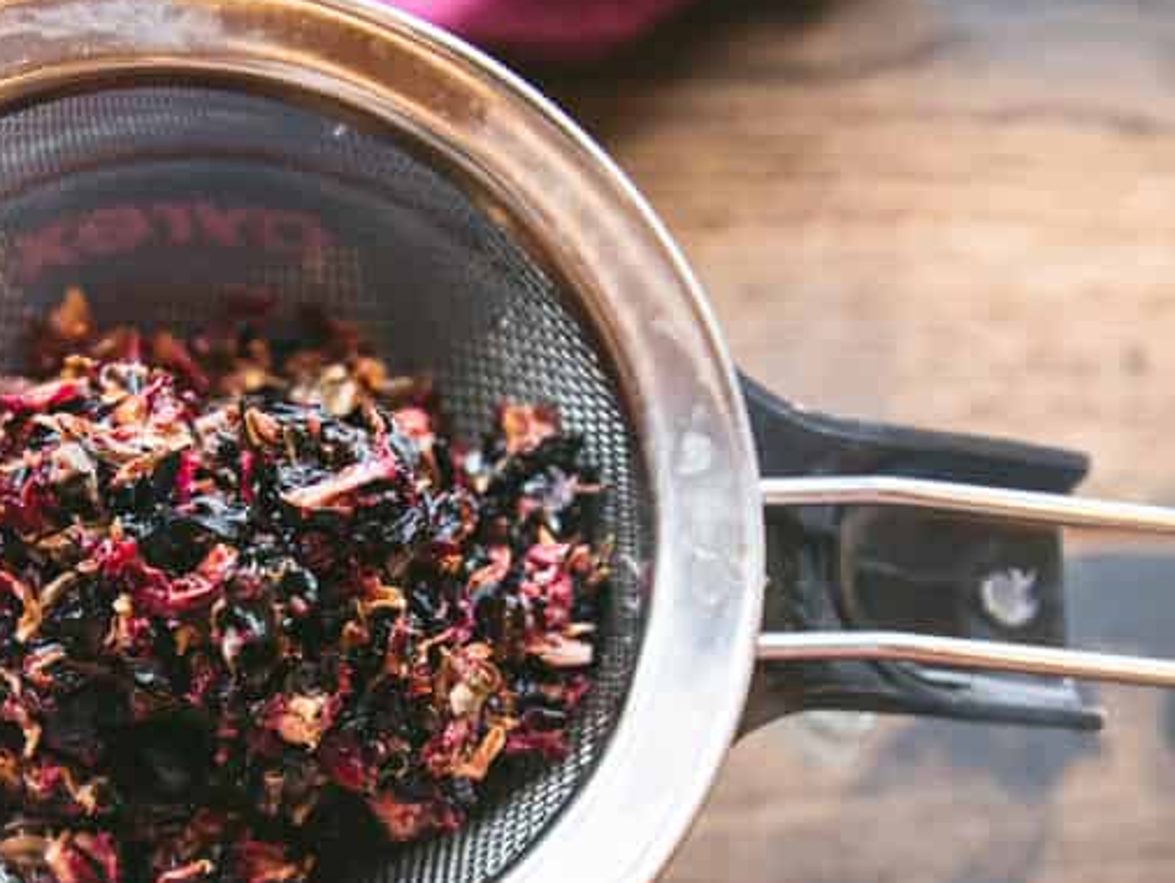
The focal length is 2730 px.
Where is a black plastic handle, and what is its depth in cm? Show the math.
Position in the image: (909, 568)
Edge pixels: (741, 391), (1094, 726)
Apparent span = sqrt((1094 - 741)**2 + (726 - 391)**2) = 487 px
True span ~ 4.4 cm
Distance from the camera = focal length * true span / apparent span = 2730 * 4.4 / 487 = 24.7 cm
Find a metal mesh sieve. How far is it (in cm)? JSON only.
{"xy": [149, 268], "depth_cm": 26.3}
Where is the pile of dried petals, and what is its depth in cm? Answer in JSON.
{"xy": [217, 609], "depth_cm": 22.6}
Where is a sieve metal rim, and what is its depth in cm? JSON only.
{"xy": [258, 56], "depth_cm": 23.7}
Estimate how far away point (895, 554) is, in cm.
24.5
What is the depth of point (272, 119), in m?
0.247
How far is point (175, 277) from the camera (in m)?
0.264
